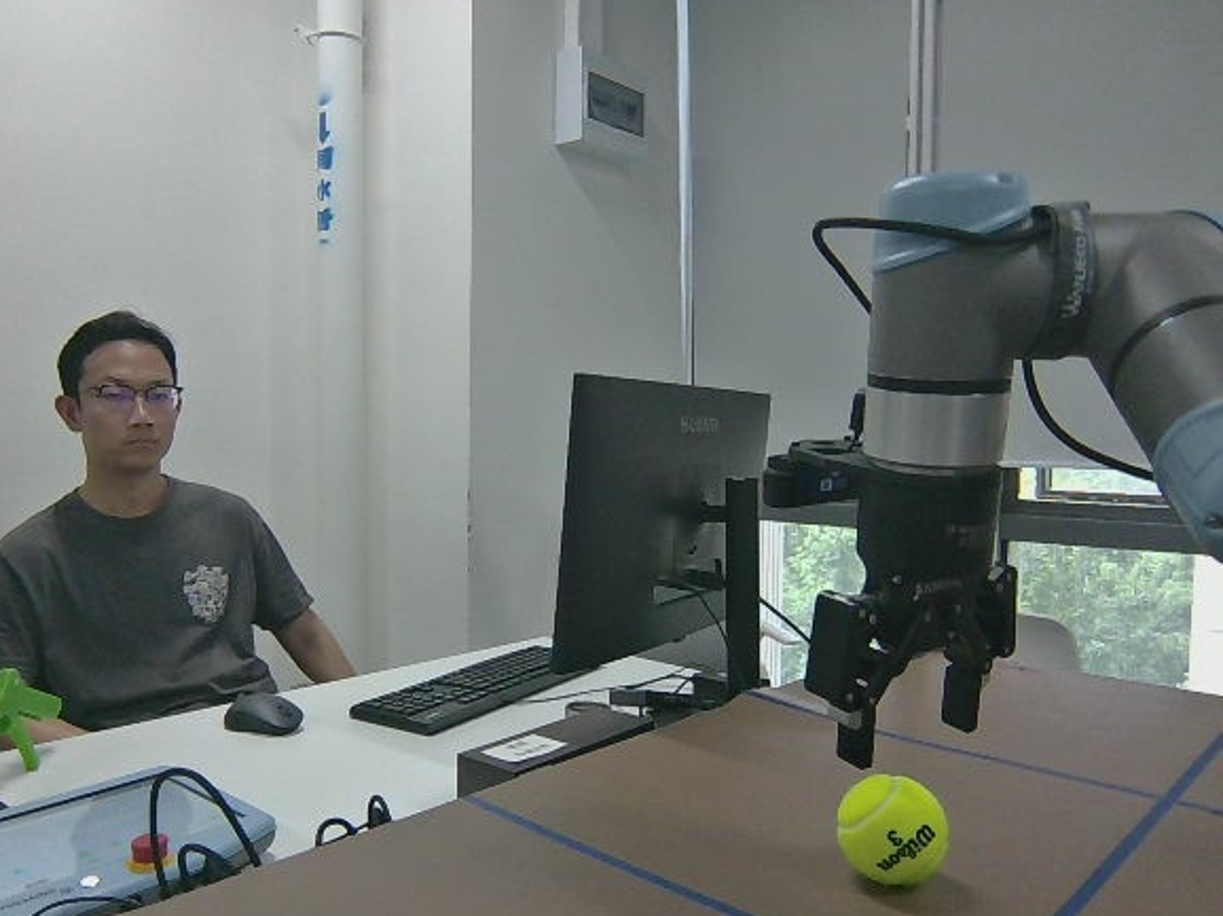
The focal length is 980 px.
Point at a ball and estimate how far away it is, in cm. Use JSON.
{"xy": [891, 819], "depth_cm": 61.6}
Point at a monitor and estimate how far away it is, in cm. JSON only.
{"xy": [665, 460], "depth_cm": 115.4}
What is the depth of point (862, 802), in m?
0.634
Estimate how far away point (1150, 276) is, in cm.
47.6
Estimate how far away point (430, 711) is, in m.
1.280
